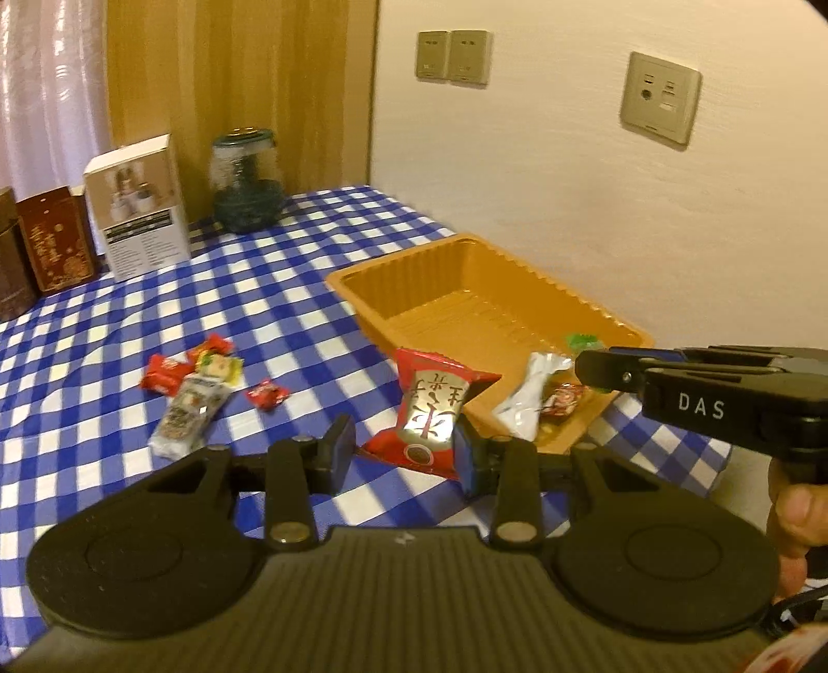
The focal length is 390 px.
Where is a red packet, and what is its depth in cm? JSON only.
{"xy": [435, 384], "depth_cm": 15.2}
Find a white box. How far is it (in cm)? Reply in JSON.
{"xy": [133, 188], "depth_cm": 41.6}
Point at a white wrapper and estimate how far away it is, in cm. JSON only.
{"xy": [518, 412], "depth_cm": 30.3}
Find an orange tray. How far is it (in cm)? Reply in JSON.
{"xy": [458, 297], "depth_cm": 47.6}
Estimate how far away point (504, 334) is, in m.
0.427
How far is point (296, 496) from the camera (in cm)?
7.2
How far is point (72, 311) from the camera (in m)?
0.407
